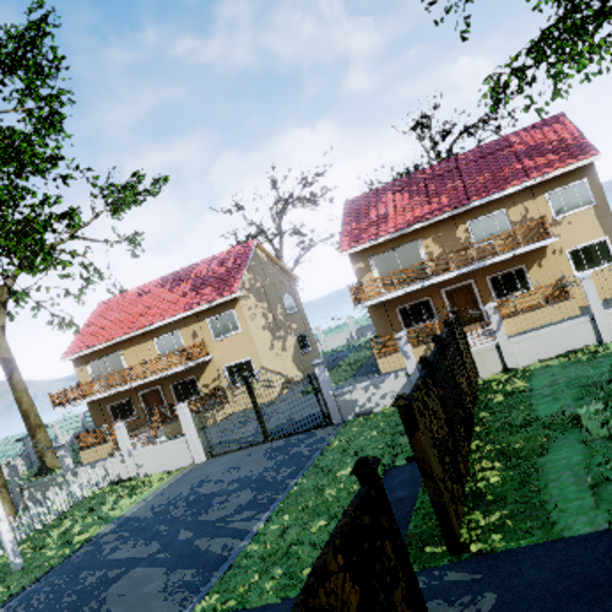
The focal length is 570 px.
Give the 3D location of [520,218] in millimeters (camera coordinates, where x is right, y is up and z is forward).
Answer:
(10849, 4402, 28155)

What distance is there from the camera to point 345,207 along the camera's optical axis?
3492 centimetres

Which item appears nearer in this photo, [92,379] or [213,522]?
[213,522]

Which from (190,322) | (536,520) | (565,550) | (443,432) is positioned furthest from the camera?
(190,322)

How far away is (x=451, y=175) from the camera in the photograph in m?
31.6

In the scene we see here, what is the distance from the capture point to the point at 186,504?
1796 cm

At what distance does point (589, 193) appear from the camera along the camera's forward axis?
27039 mm

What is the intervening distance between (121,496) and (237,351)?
41.6ft

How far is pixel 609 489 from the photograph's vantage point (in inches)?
354

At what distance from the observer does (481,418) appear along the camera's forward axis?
1521 cm

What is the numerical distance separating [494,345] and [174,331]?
21501 millimetres

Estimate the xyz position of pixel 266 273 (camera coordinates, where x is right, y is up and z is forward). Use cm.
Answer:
(-268, 223, 3864)

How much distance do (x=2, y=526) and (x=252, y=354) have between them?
18.2 m

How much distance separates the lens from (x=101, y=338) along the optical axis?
36.9 meters

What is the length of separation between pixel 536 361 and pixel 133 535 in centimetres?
1399

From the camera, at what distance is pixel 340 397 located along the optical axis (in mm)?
21600

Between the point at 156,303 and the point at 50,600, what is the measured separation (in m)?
24.5

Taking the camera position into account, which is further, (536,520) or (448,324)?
(448,324)

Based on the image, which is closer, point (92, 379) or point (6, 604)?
point (6, 604)

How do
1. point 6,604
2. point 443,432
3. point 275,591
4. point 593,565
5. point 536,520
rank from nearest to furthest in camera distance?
point 593,565
point 536,520
point 275,591
point 443,432
point 6,604

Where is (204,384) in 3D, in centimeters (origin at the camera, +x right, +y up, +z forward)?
(-621, -484, 3504)

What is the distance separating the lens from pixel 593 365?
53.0 ft

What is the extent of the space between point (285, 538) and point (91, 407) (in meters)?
29.2
